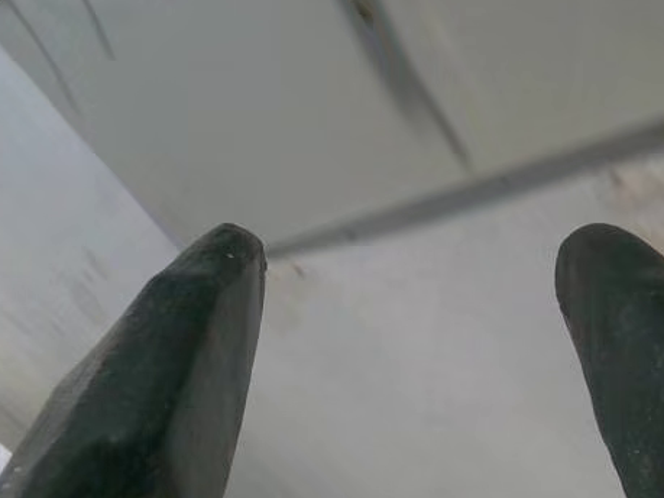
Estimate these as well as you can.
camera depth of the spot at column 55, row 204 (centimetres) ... 46.3
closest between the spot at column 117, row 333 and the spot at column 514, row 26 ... spot at column 117, row 333
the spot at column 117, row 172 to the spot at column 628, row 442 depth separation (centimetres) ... 27.8
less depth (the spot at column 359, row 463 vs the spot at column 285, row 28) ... spot at column 285, row 28
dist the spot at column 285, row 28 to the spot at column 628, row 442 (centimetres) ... 16.1
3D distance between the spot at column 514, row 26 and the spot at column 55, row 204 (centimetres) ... 41.0
